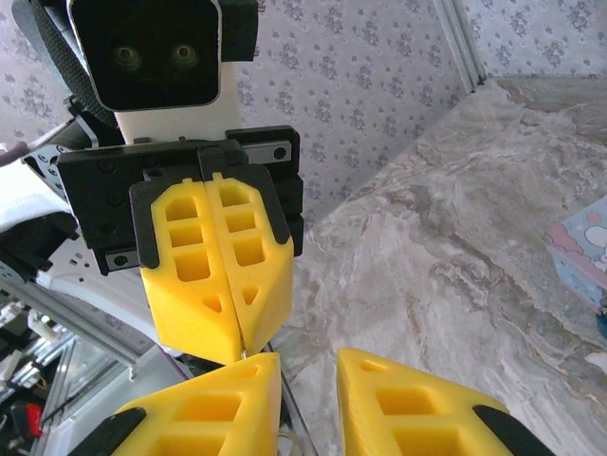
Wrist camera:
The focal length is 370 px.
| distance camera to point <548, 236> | 0.384 metres. |
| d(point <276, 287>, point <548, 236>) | 0.376 metres. |
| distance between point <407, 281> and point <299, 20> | 0.524 metres. |
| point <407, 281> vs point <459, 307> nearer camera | Point <459, 307>. |
